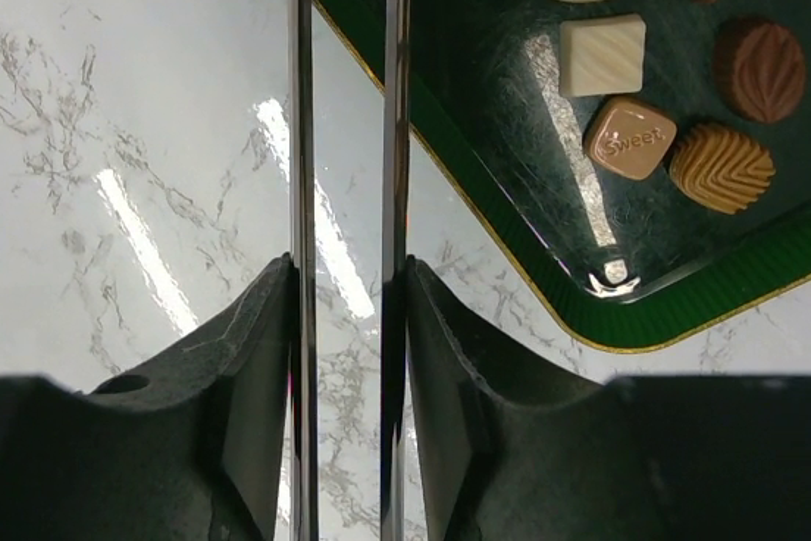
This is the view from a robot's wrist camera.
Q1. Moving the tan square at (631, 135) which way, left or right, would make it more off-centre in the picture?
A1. right

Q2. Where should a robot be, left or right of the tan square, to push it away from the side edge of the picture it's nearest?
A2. right

